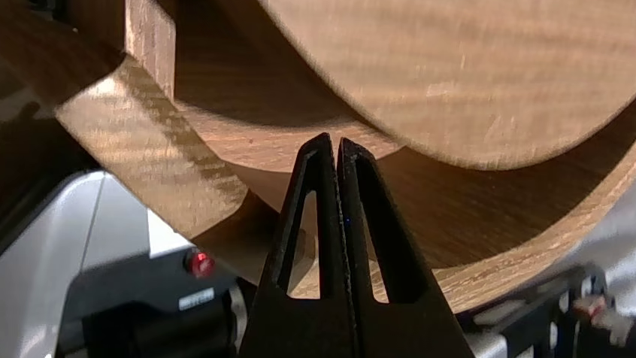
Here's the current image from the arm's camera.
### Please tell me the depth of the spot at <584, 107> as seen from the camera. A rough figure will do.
21 cm.

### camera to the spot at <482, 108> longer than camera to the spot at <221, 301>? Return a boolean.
False

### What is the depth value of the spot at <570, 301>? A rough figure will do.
56 cm.

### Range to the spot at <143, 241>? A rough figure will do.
47 cm.

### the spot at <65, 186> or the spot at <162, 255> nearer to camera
The spot at <65, 186>.

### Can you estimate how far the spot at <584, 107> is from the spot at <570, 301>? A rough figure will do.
42 cm.

